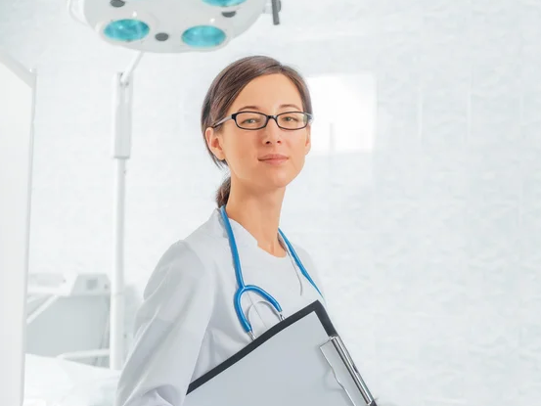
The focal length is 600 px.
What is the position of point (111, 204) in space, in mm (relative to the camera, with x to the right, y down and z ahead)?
(-627, 8, 2365)

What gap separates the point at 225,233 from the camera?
0.86 meters

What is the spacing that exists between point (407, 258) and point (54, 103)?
5.09 feet

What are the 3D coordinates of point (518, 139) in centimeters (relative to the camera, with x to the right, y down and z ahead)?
(77, -20, 187)

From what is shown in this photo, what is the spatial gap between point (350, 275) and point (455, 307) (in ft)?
1.14

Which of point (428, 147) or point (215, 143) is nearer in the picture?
point (215, 143)

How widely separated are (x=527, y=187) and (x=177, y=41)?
1.19 m

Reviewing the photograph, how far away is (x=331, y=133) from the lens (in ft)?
6.76

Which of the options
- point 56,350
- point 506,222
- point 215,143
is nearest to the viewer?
point 215,143

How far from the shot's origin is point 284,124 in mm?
868

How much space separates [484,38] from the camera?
1.92 metres

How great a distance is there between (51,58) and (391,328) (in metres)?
1.73

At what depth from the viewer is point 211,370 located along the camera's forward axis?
0.74 m

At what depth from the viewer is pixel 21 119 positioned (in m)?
0.57

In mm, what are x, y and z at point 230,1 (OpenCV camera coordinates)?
(-74, -370, 1103)

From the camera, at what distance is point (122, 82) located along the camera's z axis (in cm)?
171

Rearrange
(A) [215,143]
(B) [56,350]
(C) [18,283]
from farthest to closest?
1. (B) [56,350]
2. (A) [215,143]
3. (C) [18,283]

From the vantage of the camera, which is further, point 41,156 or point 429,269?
point 41,156

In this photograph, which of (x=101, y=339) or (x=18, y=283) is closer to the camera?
(x=18, y=283)

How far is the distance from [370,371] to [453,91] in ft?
3.12

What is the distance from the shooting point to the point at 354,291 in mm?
2010

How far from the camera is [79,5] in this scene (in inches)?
46.3

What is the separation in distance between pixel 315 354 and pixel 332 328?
0.13 ft
